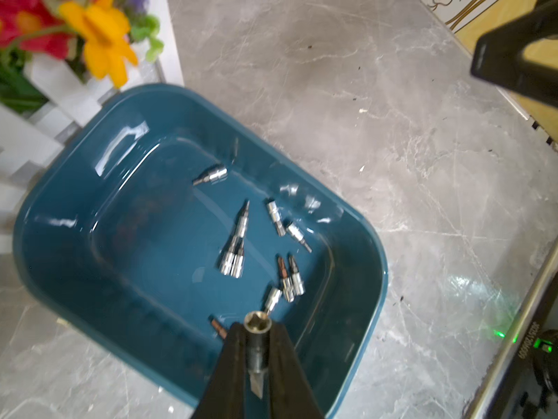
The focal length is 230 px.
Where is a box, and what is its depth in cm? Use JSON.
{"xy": [61, 254], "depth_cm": 17.3}
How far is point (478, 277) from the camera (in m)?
0.271
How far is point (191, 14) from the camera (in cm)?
26.4
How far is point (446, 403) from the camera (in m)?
0.241
